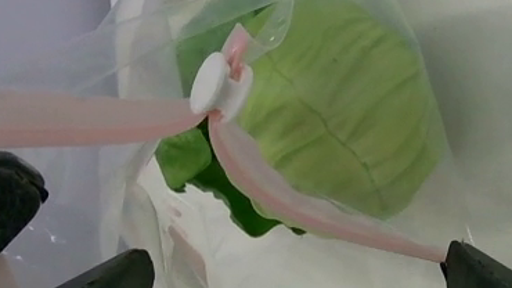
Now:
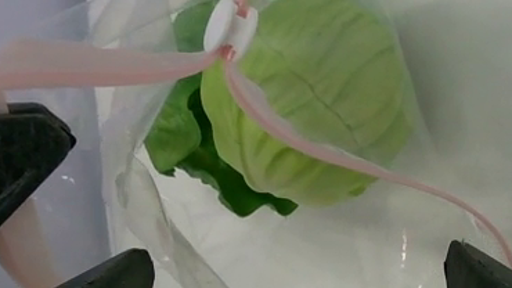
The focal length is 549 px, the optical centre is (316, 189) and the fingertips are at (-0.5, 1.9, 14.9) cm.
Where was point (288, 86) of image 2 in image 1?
[299, 119]
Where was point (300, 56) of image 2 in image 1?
[313, 86]
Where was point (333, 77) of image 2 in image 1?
[349, 111]
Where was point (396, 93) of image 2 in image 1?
[420, 124]
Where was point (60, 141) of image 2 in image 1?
[27, 199]
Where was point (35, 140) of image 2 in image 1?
out of view
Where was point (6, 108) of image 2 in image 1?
out of view
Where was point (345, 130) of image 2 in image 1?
[360, 169]
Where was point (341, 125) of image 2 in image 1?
[356, 163]
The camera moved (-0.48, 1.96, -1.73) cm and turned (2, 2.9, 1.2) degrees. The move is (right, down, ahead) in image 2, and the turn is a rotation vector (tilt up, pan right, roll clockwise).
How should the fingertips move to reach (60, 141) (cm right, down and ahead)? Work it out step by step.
Match in image 1: (27, 199)
Lens distortion: small
With the camera's turn undone = (27, 199) rotated by (-2, -2.9, -1.2) degrees = (-9, 225)
Disparity in y = 225 - 141 = 84 px
Pixels from centre = 225 - 189 = 36 px
Depth = (focal length * move down - pixels from centre * move ahead) / disparity = (549 * 1.96 - 36 * (-1.73)) / 84 = (1076.04 - (-62.28)) / 84 = 1138.32 / 84 = 13.6 cm
Right of the camera = (x - centre x) * depth / focal length = (60 - 316) * 13.6 / 549 = -6.3 cm
Down from the camera = (y - centre y) * depth / focal length = (141 - 189) * 13.6 / 549 = -1.2 cm
From the fingertips = (right, down, depth) - fingertips = (-6.3, -1.2, 13.6) - (-0.5, 1.9, 14.9) = (-5.8, -3.1, -1.3) cm
Between the fingers? no
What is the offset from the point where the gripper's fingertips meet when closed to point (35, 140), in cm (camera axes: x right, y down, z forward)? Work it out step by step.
Match in image 1: out of view, so can't triangulate
Depth ≈ 13.9 cm
Right of the camera = (x - centre x) * depth / focal length = (35 - 316) * 13.9 / 549 = -7.1 cm
Down from the camera = (y - centre y) * depth / focal length = (140 - 189) * 13.9 / 549 = -1.2 cm
From the fingertips = (right, down, depth) - fingertips = (-7.1, -1.2, 13.9) - (-0.5, 1.9, 14.9) = (-6.6, -3.1, -1.0) cm
Between the fingers? no
